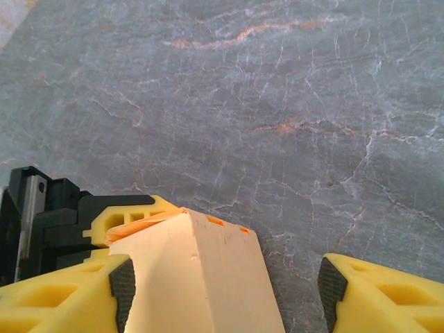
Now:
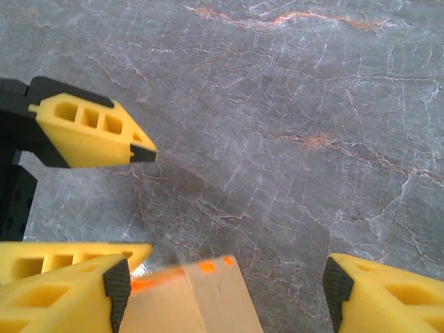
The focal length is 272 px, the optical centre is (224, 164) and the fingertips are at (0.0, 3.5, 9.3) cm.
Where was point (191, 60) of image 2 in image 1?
[174, 83]
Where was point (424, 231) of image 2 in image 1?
[393, 182]
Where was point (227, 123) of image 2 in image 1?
[209, 128]
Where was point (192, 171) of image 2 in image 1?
[186, 174]
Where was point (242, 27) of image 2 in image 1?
[211, 48]
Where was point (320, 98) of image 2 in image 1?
[284, 90]
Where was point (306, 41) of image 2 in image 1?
[265, 47]
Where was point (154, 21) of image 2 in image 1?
[139, 60]
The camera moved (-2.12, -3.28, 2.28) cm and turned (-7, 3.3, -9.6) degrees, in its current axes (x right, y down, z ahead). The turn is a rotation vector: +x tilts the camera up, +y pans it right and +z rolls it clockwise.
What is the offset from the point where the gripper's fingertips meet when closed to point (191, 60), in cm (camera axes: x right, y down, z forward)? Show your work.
Match in image 1: (174, 83)
Lens distortion: small
Without the rotation = (174, 83) rotated by (7, -3.3, 9.6) degrees = (173, 35)
Disparity in y = 35 − 60 = -25 px
Pixels from centre = 35 − 164 = -129 px
Depth = (focal length × move down − pixels from centre × move ahead) ÷ disparity = (272 × (-3.28) − (-129) × 2.28) ÷ (-25) = (-892.16 − (-294.12)) ÷ (-25) = -598.04 ÷ (-25) = 23.9 cm
Right of the camera = (x − centre x) × depth ÷ focal length = (191 − 224) × 23.9 ÷ 272 = -2.9 cm
Down from the camera = (y − centre y) × depth ÷ focal length = (60 − 164) × 23.9 ÷ 272 = -9.1 cm
From the fingertips = (right, down, depth) − fingertips = (-2.9, -9.1, 23.9) − (0.0, 3.5, 9.3) = (-2.9, -12.6, 14.6) cm
Between the fingers? no
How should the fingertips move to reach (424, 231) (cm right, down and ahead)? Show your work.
Match in image 1: (393, 182)
Lens distortion: small
Without the rotation = (393, 182) rotated by (7, -3.3, 9.6) degrees = (369, 174)
Disparity in y = 174 − 231 = -57 px
Pixels from centre = 174 − 164 = 10 px
Depth = (focal length × move down − pixels from centre × move ahead) ÷ disparity = (272 × (-3.28) − 10 × 2.28) ÷ (-57) = (-892.16 − 22.8) ÷ (-57) = -914.96 ÷ (-57) = 16.1 cm
Right of the camera ≈ 12.0 cm
Down from the camera ≈ 4.0 cm
From the fingertips = (right, down, depth) − fingertips = (12.0, 4.0, 16.1) − (0.0, 3.5, 9.3) = (12.0, 0.5, 6.8) cm
Between the fingers? no
